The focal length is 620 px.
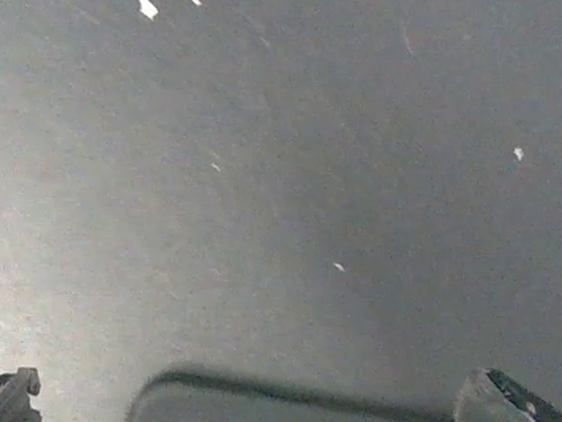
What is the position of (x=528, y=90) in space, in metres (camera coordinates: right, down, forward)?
(0.096, -0.047, 0.246)

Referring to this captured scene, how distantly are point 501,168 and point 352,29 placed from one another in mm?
78

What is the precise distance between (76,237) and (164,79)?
67mm

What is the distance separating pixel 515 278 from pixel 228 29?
144mm

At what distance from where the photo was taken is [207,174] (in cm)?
22.9

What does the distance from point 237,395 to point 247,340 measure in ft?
0.066

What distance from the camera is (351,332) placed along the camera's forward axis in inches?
9.14

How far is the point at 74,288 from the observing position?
0.724ft

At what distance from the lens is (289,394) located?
8.98 inches

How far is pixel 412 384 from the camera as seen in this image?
23.4cm

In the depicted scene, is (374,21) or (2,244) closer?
(2,244)

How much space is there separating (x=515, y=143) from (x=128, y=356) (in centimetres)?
16.7

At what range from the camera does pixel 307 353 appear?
0.753 feet

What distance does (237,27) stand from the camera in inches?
9.21

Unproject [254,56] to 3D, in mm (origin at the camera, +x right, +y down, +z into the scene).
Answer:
(-10, -59, 234)

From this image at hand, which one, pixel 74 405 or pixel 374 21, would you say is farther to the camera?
pixel 374 21

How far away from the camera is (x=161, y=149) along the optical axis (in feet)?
0.747

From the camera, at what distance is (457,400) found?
9.26 inches

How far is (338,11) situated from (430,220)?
87 mm

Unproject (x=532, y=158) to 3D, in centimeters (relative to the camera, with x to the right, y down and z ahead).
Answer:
(9.7, -2.0, 24.5)
